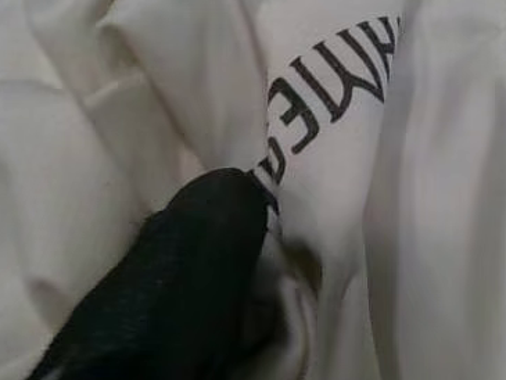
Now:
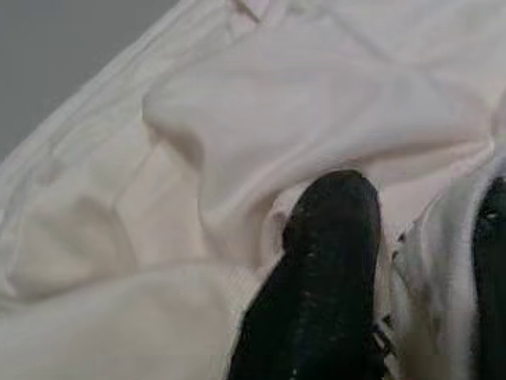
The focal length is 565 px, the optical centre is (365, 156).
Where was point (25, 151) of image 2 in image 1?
out of view
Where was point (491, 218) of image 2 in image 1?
on the gripper
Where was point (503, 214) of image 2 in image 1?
on the gripper
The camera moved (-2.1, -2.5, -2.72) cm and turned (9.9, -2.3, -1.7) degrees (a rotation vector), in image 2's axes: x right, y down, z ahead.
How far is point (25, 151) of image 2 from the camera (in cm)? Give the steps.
Same point in image 1: out of view, so can't triangulate
Depth ≈ 29.2 cm
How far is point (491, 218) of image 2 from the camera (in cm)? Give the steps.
Same point in image 1: it moves with the camera, so can't triangulate
Depth ≈ 7.1 cm
